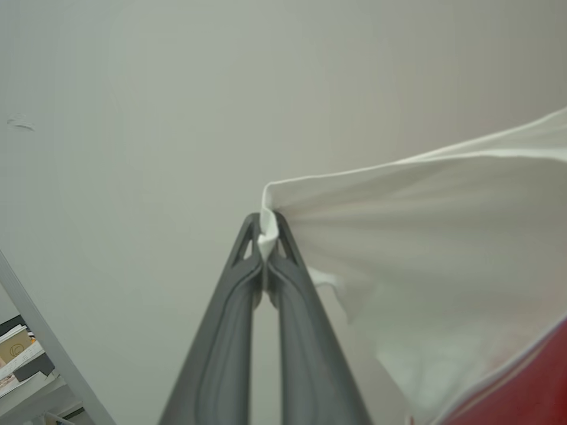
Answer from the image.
Locate a plain pale wall with one point.

(x=141, y=117)

How much distance separates the camera from the point at (x=44, y=127), in centimetres?

~31.1 cm

